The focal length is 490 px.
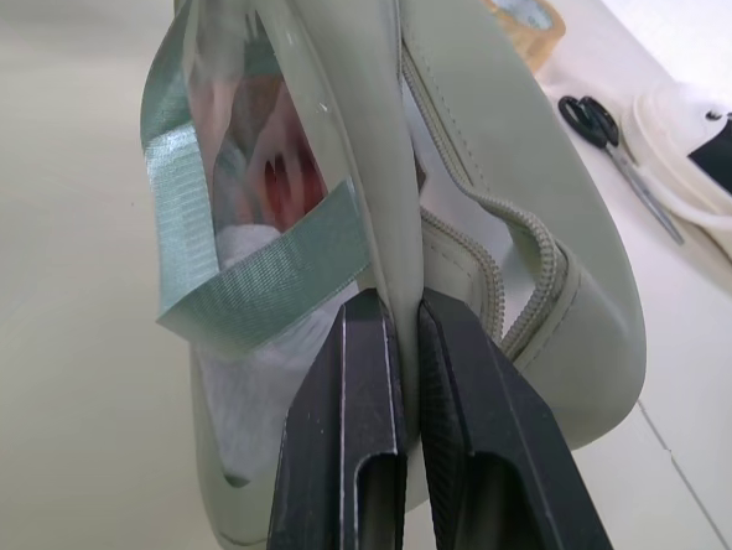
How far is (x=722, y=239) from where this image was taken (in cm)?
40.1

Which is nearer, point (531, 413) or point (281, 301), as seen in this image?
point (531, 413)

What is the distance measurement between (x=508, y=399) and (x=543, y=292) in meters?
0.035

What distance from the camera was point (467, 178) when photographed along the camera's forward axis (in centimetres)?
11.3

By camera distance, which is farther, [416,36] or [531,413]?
[416,36]

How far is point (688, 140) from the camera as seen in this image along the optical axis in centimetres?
40.6

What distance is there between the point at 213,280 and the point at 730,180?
42.2 centimetres

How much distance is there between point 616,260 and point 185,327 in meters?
0.114

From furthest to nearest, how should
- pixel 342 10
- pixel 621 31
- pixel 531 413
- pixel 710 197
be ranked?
pixel 621 31 > pixel 710 197 > pixel 342 10 > pixel 531 413

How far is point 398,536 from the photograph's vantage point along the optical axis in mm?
64

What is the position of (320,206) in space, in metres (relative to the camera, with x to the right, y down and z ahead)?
(-0.009, -0.014, 0.099)

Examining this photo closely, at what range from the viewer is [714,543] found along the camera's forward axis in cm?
27.5

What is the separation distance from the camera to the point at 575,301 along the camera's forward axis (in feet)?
0.312

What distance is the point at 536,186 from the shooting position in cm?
11.9

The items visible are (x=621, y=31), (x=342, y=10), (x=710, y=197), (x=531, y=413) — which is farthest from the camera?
(x=621, y=31)

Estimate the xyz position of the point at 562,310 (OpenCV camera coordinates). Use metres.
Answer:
(0.038, 0.007, 0.094)

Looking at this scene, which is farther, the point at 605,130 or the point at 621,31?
the point at 621,31

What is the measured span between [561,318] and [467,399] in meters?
0.039

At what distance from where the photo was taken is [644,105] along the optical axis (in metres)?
0.436

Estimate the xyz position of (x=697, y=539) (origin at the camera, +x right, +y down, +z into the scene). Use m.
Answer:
(0.182, 0.145, 0.272)

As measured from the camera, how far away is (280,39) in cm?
9.6

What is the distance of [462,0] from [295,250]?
0.086 m
